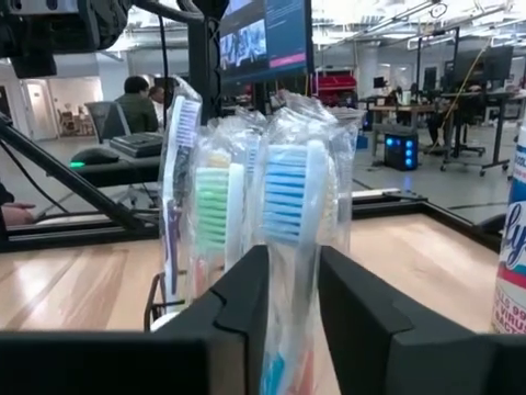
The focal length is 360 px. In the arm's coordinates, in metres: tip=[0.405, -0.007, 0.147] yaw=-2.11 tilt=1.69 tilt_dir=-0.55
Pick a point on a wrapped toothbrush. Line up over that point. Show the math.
Wrapped toothbrush: at (290, 214)
Spot straight below the gripper: (292, 258)
Error right in the image: about 0.000 m
Error up in the image: about -0.001 m
Image right, in the arm's axes = (cos(yaw), sin(yaw)) = (cos(-2.11), sin(-2.11)) = (-0.513, -0.858)
Image up, in the arm's axes = (-sin(yaw), cos(yaw)) = (0.858, -0.513)
Move = error right * image right + error up * image up = 0.000 * (-0.513, -0.858) + (-0.001) * (0.858, -0.513) = (-0.001, 0.001) m
Target = tip + move = (0.405, -0.007) + (-0.001, 0.001) = (0.404, -0.006) m
Length of the move = sqrt((-0.001)^2 + 0.001^2) = 0.001 m
Lined up to begin with (within 0.02 m)? 0.001 < 0.02, so yes
